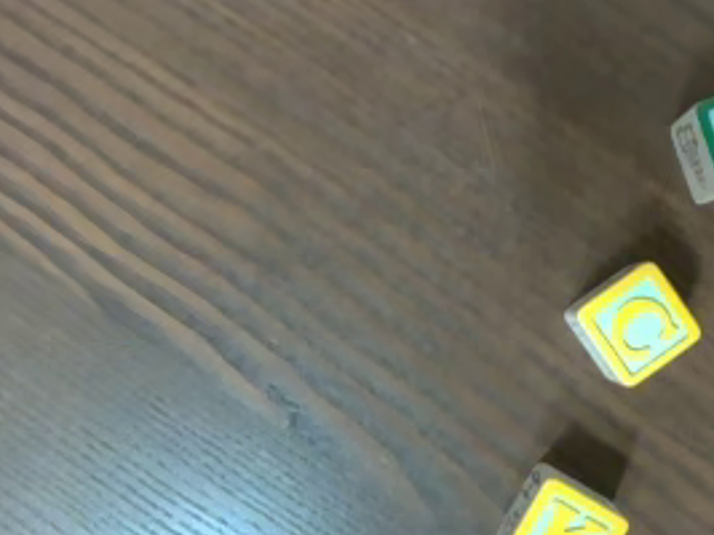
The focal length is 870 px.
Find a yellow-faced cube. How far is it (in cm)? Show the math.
Pixel: (629, 319)
Edge pixels: (604, 282), (663, 365)
Apparent size = sqrt((663 - 604)^2 + (365 - 282)^2) = 102 px
Physical size: about 3.2 cm
Depth = focal length * physical size / apparent size = 870 * 3.2 / 102 = 27.3 cm
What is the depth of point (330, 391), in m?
0.295
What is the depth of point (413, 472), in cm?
29.6
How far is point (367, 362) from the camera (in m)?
0.296
